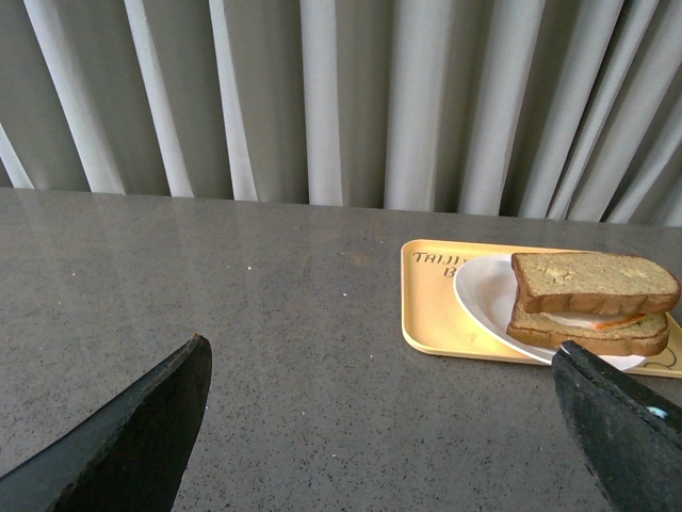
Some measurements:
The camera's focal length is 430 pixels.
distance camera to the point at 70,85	65.2 centimeters
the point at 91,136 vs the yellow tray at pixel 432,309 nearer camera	the yellow tray at pixel 432,309
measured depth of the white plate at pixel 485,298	48.4 centimeters
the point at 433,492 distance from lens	31.1 centimeters
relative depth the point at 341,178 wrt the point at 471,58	9.3 centimeters
